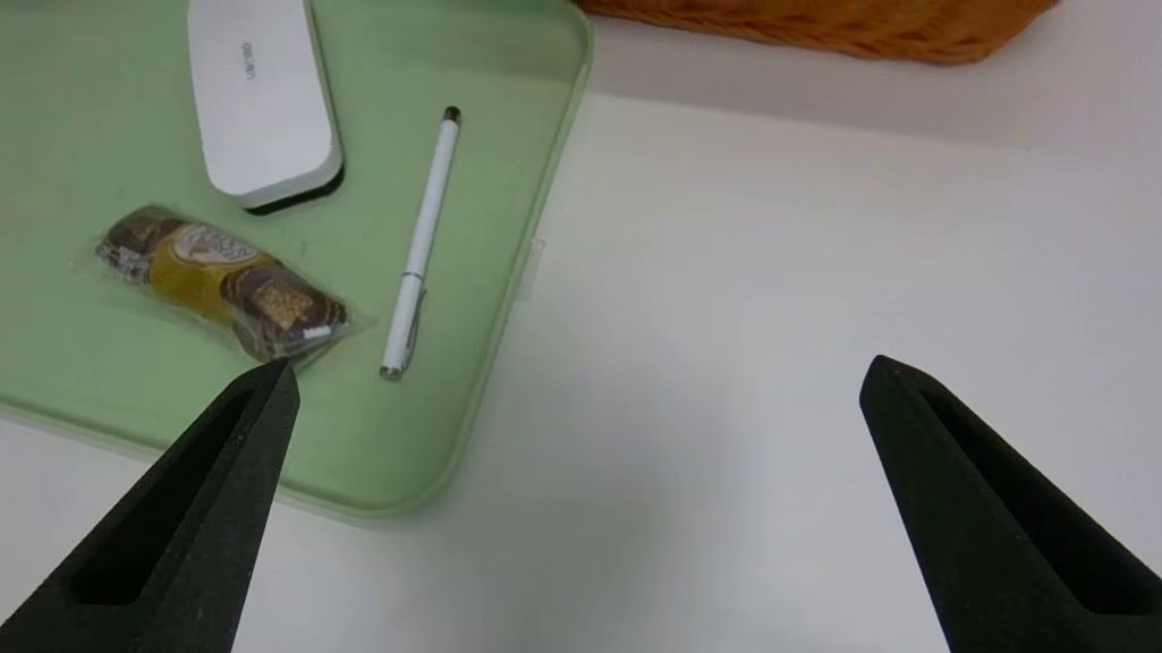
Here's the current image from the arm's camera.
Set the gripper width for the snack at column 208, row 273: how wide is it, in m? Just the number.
0.036
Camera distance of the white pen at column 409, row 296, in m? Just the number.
0.319
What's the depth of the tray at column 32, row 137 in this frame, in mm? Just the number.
395
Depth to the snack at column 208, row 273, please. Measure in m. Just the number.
0.303
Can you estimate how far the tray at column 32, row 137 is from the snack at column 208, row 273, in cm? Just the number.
18.7
